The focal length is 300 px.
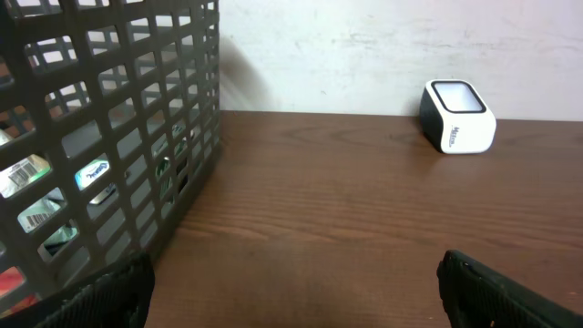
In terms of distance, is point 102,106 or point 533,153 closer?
point 102,106

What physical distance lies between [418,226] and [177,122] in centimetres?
29.1

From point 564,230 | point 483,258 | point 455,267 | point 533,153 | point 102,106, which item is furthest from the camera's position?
point 533,153

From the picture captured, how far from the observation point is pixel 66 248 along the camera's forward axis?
0.544 feet

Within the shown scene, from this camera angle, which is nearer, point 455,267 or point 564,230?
point 455,267

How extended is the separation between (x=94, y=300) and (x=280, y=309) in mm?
209

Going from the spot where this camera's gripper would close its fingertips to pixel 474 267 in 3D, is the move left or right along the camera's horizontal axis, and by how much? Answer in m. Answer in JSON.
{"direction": "right", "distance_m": 0.049}

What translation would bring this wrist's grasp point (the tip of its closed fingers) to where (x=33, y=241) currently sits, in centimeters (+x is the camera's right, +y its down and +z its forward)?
(-12.9, 0.5, 5.0)

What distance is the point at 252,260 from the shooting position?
0.986 ft

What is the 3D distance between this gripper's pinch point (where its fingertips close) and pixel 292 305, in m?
0.187

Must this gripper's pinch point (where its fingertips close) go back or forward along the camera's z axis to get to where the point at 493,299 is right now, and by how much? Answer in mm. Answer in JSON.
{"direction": "back", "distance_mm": 28}

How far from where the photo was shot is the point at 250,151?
48.2 centimetres

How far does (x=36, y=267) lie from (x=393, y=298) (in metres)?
0.259

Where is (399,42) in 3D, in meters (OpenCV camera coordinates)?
(0.191, -0.220, 0.530)

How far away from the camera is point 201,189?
15.58 inches

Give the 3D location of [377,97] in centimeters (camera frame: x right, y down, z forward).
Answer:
(16.7, -13.4, 58.6)

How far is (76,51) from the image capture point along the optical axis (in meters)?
0.150

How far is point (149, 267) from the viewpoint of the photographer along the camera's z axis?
0.327 feet

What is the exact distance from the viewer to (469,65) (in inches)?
21.59

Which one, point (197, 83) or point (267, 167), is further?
point (267, 167)

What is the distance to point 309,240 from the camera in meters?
0.323

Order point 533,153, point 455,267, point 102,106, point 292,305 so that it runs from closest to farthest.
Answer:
1. point 455,267
2. point 102,106
3. point 292,305
4. point 533,153

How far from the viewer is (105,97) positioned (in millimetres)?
174

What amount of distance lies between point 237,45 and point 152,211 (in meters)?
0.386

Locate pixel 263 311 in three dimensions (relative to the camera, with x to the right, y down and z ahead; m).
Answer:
(-0.026, 0.127, 0.255)

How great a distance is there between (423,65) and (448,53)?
47 mm

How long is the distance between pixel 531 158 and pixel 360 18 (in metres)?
0.365
